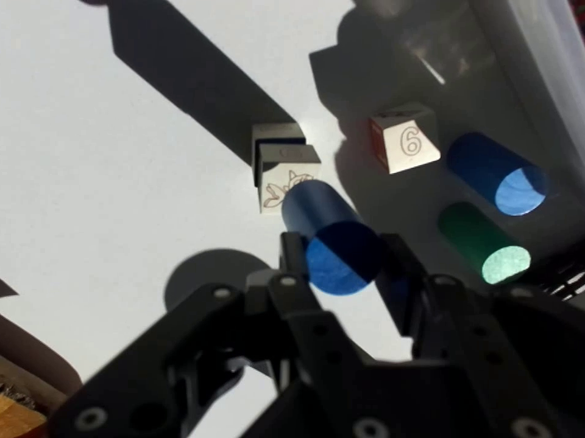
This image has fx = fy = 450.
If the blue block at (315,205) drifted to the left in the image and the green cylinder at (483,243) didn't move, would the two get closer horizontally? No
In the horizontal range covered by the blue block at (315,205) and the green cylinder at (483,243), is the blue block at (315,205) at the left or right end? Left
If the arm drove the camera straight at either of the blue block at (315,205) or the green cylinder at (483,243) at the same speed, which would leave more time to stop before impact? The green cylinder
